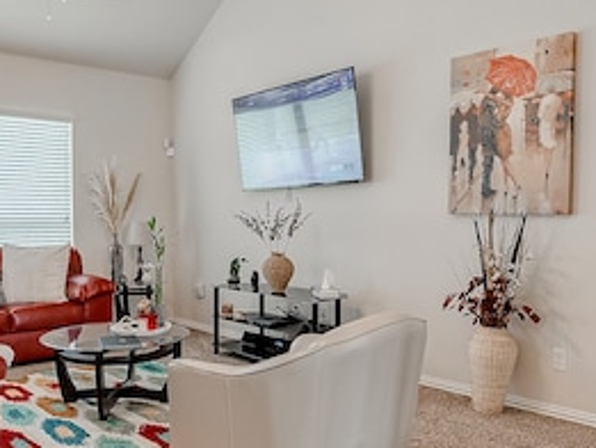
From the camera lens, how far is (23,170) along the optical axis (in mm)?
5629

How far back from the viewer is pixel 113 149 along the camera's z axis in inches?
244

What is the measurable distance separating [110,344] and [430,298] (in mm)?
2153

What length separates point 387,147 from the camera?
14.4ft

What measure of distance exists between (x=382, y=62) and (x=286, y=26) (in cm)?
115

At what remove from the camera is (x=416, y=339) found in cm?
200

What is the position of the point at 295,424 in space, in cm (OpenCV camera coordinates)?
(-1, 62, 182)

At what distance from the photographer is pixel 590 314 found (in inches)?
134

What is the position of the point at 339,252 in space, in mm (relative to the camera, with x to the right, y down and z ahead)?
(307, 233, 4738)

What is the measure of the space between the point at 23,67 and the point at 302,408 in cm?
513

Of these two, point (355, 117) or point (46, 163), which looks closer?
point (355, 117)

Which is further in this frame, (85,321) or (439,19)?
(85,321)

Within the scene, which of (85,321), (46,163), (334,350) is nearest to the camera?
(334,350)

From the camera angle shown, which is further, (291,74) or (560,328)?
(291,74)

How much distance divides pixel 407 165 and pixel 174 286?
337cm

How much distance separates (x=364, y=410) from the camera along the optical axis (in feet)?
6.16

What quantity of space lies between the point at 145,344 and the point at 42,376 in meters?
1.42

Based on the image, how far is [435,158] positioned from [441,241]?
1.84 feet

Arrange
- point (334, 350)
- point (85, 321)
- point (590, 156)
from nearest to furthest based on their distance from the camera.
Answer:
point (334, 350) < point (590, 156) < point (85, 321)

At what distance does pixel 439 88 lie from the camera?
4067 mm

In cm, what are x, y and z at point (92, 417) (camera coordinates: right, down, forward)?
(-119, 111, 329)

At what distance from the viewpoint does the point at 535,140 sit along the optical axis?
355 centimetres

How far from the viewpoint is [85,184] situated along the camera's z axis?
6017 millimetres
